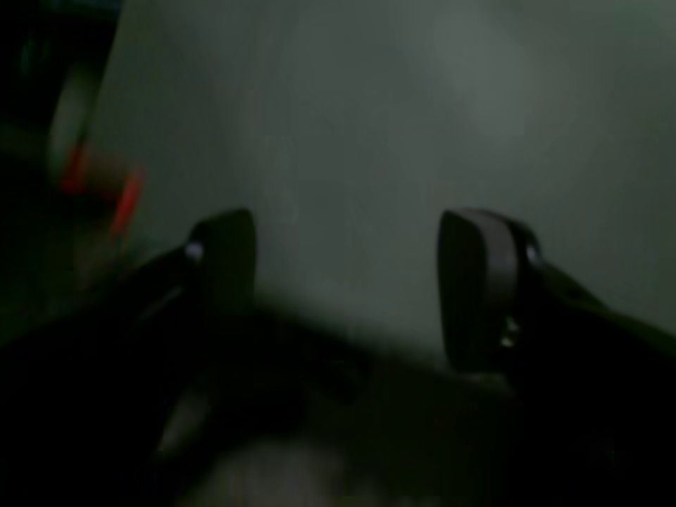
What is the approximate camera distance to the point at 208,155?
0.24 meters

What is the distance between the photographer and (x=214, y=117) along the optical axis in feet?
0.80

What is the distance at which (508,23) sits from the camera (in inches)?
8.22

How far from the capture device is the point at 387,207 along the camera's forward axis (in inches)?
8.52

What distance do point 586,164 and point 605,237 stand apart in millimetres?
40

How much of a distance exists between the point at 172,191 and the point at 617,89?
0.26 m

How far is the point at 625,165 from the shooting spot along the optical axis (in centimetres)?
19.1

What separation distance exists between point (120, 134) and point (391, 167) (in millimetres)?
185

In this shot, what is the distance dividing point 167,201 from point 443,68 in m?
0.19

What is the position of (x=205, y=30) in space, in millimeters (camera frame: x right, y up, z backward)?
(-85, 142, -248)

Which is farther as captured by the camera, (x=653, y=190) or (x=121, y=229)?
(x=121, y=229)

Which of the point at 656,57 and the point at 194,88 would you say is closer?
the point at 656,57

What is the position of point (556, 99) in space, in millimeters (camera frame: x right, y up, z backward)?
(118, 83, -202)

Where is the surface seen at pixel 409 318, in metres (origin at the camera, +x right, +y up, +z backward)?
(0.040, -0.036, -0.210)

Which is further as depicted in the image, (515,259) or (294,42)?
(294,42)

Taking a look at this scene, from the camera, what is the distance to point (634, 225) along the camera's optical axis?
7.40 inches

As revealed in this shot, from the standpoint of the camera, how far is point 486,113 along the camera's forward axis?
0.684ft

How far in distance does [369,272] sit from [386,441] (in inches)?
3.66

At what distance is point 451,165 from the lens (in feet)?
0.69

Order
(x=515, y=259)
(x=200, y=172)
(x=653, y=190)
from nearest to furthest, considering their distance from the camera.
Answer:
1. (x=515, y=259)
2. (x=653, y=190)
3. (x=200, y=172)

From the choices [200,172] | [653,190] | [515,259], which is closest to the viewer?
[515,259]

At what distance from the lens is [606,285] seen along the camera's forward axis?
18.8 centimetres

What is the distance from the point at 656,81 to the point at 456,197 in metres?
0.12
